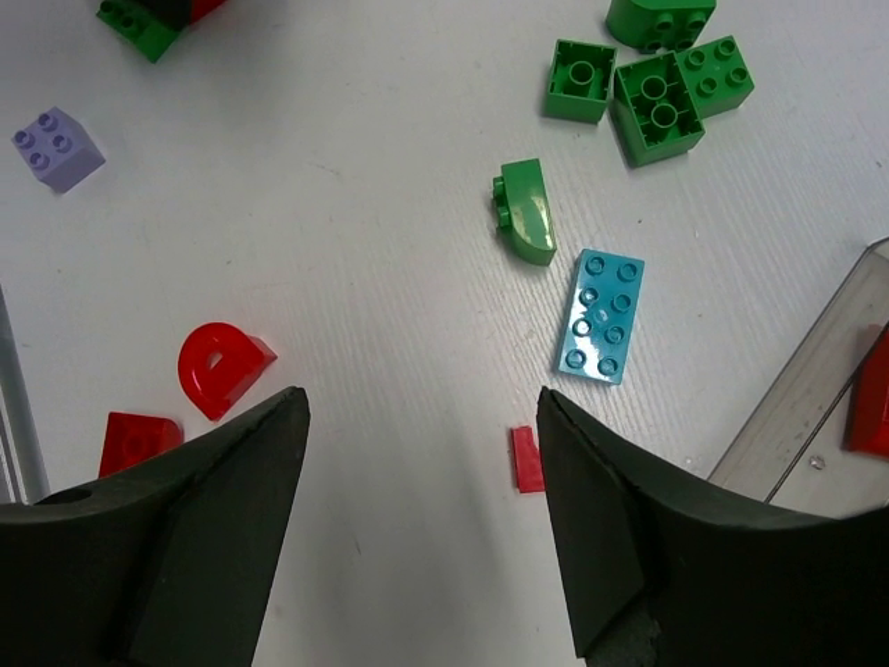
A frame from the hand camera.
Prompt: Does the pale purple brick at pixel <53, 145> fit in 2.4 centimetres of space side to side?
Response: No.

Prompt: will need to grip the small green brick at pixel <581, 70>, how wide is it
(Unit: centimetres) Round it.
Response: 3 centimetres.

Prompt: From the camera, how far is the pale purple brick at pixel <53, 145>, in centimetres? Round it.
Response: 30 centimetres.

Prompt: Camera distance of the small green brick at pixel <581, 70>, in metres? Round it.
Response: 0.28 metres.

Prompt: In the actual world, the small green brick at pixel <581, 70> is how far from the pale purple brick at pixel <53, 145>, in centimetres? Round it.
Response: 29 centimetres.

